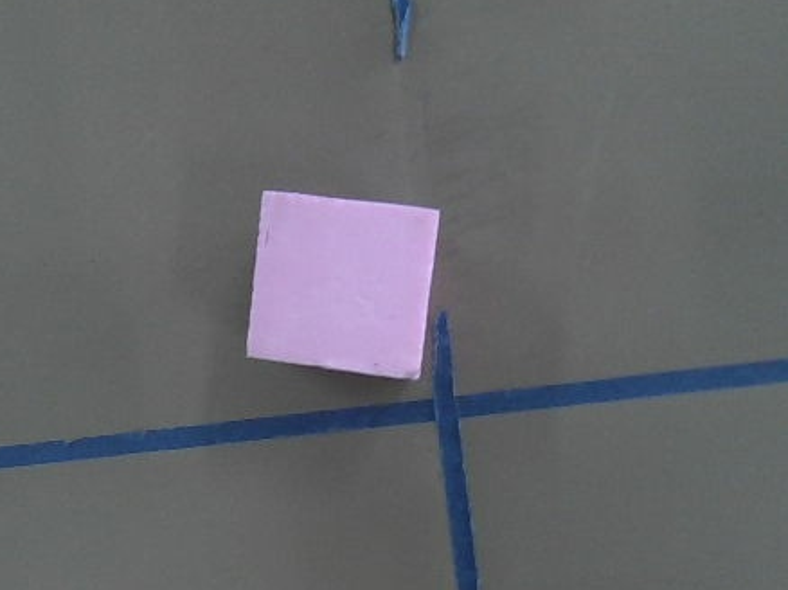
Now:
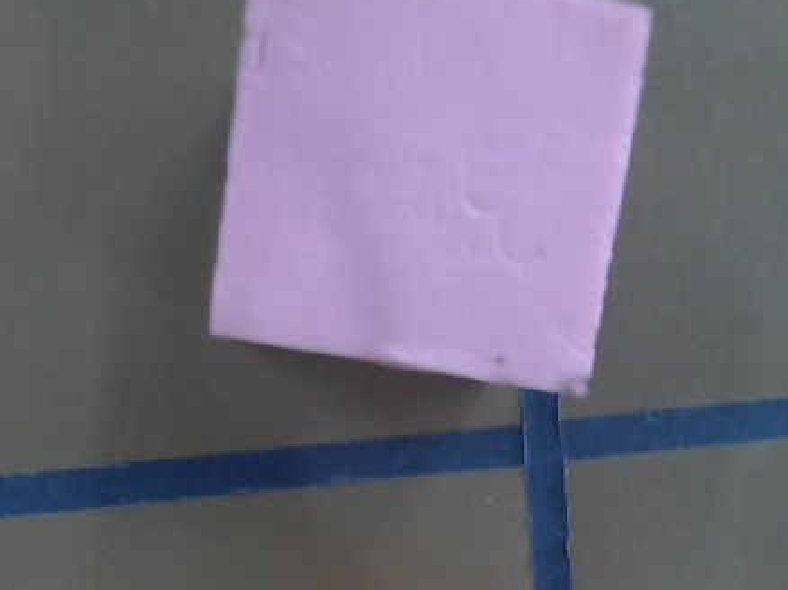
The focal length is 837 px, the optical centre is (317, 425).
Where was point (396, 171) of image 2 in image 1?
[326, 283]
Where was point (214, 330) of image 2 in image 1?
[248, 355]
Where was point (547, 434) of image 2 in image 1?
[448, 403]
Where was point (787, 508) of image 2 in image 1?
[593, 445]
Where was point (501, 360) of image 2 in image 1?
[377, 364]
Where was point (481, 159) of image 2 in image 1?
[363, 276]
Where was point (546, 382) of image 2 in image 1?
[399, 374]
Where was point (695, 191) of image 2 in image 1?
[528, 265]
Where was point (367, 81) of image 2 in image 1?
[311, 245]
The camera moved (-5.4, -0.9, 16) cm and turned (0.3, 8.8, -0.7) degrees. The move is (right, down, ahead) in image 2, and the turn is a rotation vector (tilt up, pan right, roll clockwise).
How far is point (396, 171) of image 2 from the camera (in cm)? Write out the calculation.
Same point in image 1: (326, 283)
Lens distortion: small
Without the rotation = (326, 283) rotated by (-0.3, -8.8, 0.7) degrees = (198, 285)
Shift in x = 198 - 396 = -198 px
Pixels from centre = 198 - 317 = -119 px
Depth = (focal length * move right - pixels from centre * move ahead) / shift = (837 * (-5.4) - (-119) * 16) / (-198) = (-4519.8 - (-1904)) / (-198) = -2615.8 / (-198) = 13.2 cm
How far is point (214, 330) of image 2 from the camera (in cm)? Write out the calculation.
Same point in image 1: (248, 355)
Lens distortion: small
Without the rotation = (248, 355) rotated by (-0.3, -8.8, 0.7) degrees = (117, 356)
Shift in x = 117 - 214 = -97 px
Pixels from centre = 117 - 317 = -200 px
Depth = (focal length * move right - pixels from centre * move ahead) / shift = (837 * (-5.4) - (-200) * 16) / (-97) = (-4519.8 - (-3200)) / (-97) = -1319.8 / (-97) = 13.6 cm
